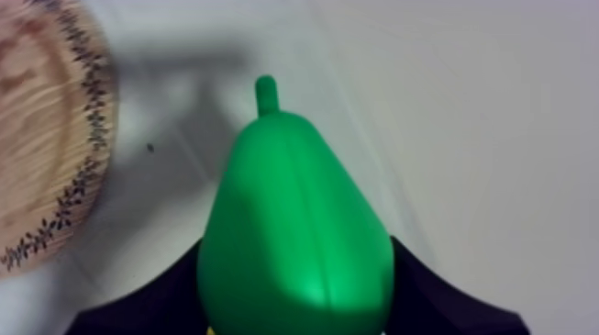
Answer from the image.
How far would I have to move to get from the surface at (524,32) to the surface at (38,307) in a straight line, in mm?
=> 537 mm.
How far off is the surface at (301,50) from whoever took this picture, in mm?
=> 397 mm.
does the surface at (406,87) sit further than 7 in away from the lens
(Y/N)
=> Y.
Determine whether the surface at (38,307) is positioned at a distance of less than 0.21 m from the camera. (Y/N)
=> N.
